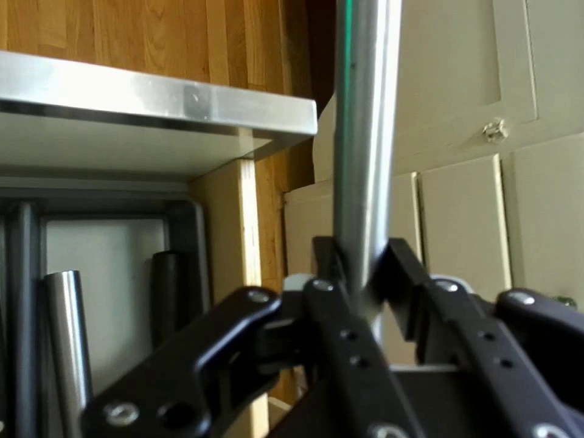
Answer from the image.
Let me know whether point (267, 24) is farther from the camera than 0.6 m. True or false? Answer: True.
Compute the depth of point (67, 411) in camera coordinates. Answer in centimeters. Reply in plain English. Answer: The camera sees point (67, 411) at a depth of 27.5 cm.
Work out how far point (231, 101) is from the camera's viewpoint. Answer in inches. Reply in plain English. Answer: Point (231, 101) sits 8.9 in from the camera.
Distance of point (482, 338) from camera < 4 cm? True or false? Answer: False.
